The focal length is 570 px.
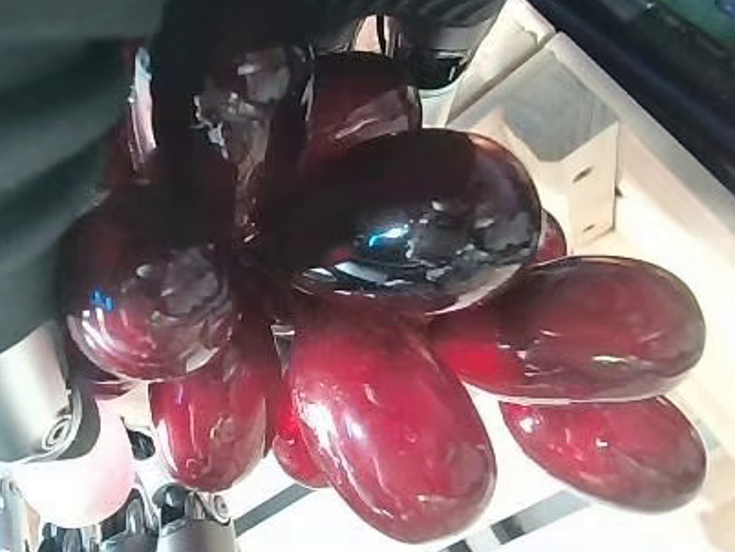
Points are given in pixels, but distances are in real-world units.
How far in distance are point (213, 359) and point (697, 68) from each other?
252mm

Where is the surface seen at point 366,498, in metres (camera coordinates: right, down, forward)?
(0.000, 0.027, 0.068)

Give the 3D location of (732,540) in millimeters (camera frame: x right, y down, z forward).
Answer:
(163, 121, 282)

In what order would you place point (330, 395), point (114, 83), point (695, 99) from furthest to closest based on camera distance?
point (695, 99)
point (330, 395)
point (114, 83)

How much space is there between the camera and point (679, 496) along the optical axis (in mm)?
85

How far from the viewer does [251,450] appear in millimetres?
80

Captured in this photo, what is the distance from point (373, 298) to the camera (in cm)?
7.0

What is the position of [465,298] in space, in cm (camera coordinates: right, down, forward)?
(1.1, 0.3, 7.0)

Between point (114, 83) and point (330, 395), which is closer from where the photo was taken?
point (114, 83)

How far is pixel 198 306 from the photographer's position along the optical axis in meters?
0.06

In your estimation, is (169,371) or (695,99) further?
(695,99)

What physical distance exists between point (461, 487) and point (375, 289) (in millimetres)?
25

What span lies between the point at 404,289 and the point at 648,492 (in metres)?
0.05

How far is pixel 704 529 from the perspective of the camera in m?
0.29

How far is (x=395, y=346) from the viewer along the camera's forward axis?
7.1cm

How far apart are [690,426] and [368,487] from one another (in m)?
0.05

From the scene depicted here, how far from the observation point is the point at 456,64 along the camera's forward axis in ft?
0.33

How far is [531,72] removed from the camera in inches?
8.71

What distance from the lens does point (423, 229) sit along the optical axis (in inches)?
2.57

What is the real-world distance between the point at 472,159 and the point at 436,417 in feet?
0.10

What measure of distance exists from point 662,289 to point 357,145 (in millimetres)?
41

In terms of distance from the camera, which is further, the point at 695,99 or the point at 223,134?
the point at 695,99

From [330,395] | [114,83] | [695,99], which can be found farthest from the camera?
[695,99]
